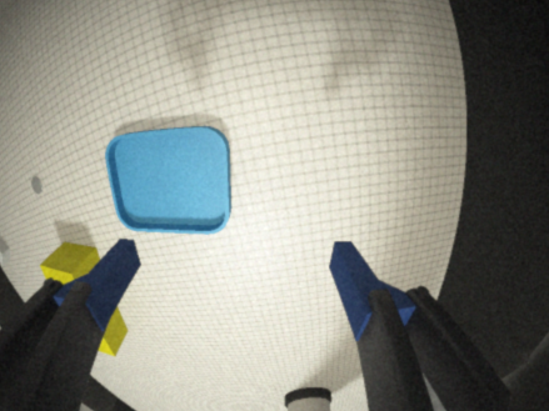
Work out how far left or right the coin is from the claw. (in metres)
Left by 0.245m
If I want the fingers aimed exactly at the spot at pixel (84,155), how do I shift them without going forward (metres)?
Left by 0.153m and up by 0.028m
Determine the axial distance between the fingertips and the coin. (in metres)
0.118m
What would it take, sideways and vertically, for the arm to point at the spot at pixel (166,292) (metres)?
Left by 0.093m and down by 0.133m
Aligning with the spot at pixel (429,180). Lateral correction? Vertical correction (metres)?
Right by 0.165m and up by 0.007m
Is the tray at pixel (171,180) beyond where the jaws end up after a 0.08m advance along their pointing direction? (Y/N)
Y
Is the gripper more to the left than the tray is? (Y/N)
N
